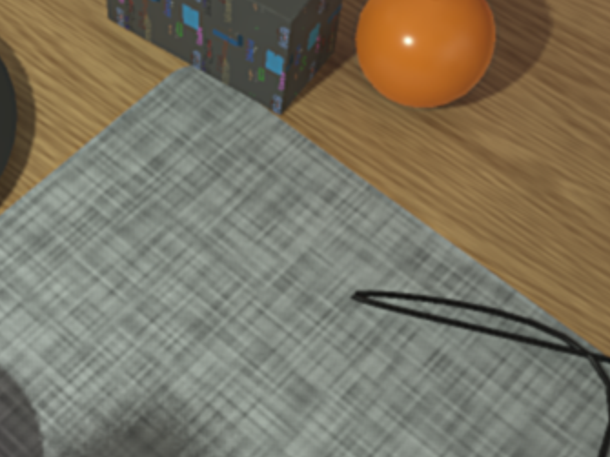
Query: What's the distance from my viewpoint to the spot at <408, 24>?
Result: The camera is 59.1 cm from the spot at <408, 24>.
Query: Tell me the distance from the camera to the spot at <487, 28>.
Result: Estimated at 60.4 cm.
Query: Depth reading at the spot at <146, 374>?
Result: Maybe 54.1 cm.
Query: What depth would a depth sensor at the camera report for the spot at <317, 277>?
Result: 57.9 cm or so.
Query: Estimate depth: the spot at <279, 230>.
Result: 59.2 cm, roughly.
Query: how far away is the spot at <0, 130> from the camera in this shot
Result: Somewhere near 59.4 cm.
